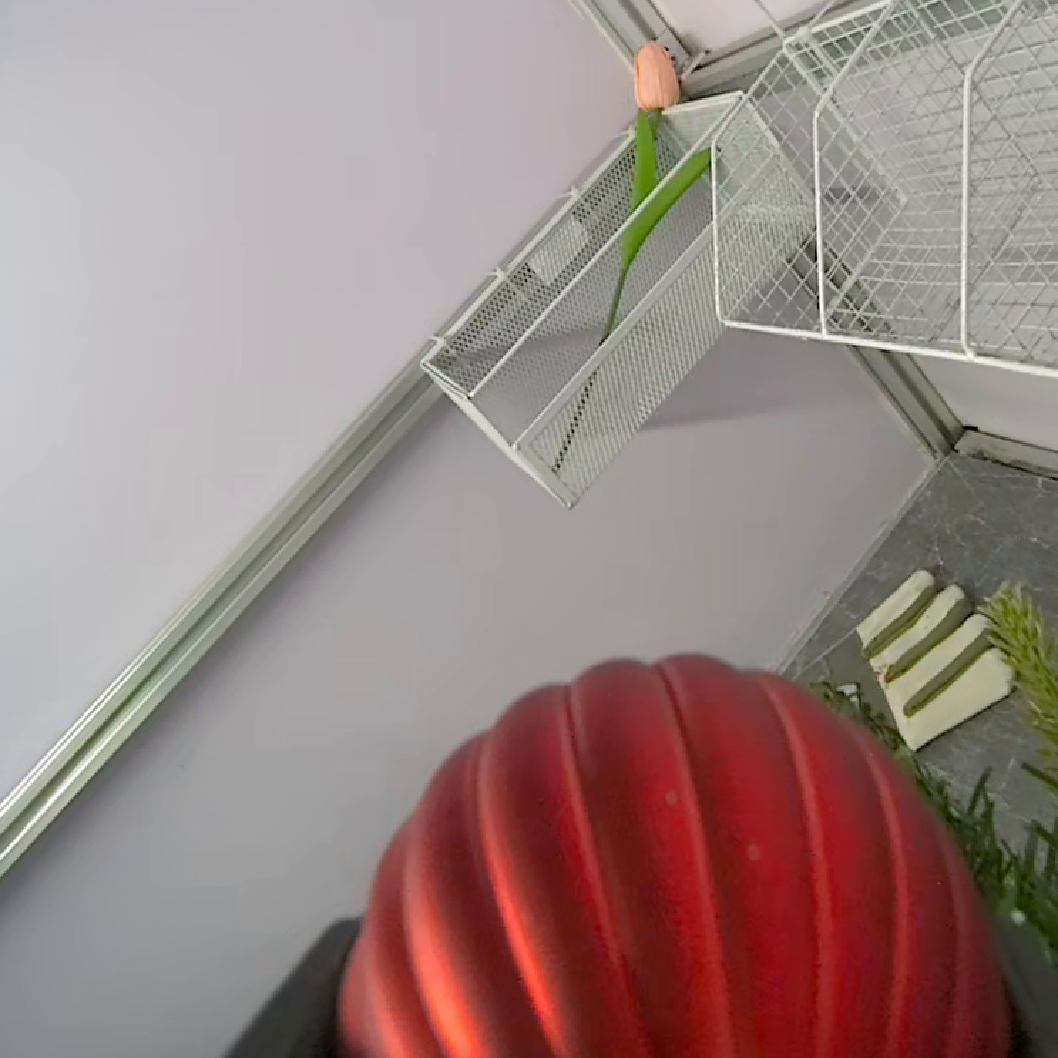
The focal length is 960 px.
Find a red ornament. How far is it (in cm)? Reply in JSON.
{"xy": [674, 1023], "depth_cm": 6.4}
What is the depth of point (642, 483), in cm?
80.3
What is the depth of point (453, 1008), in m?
0.065
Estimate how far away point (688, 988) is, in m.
0.065
